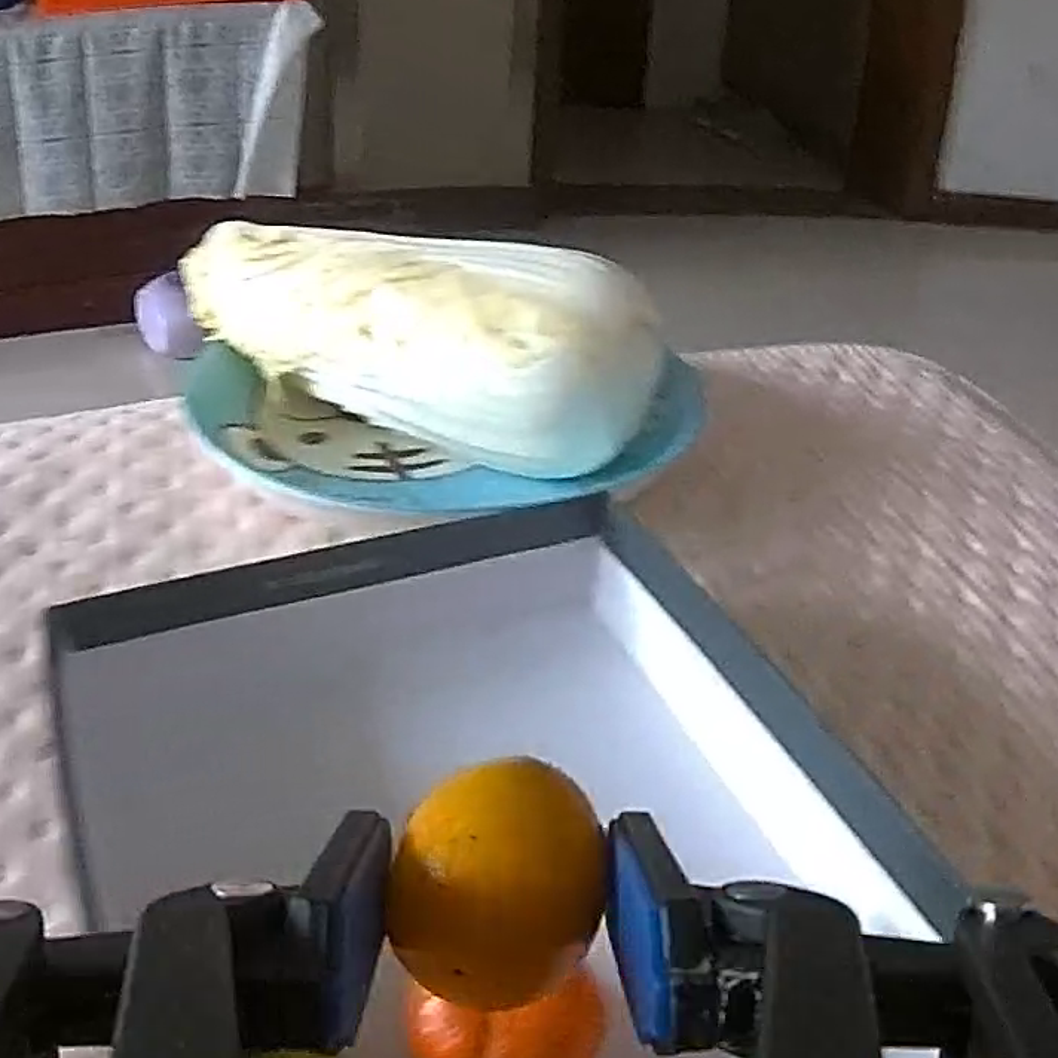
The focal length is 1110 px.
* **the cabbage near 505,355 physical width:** 7.5 cm
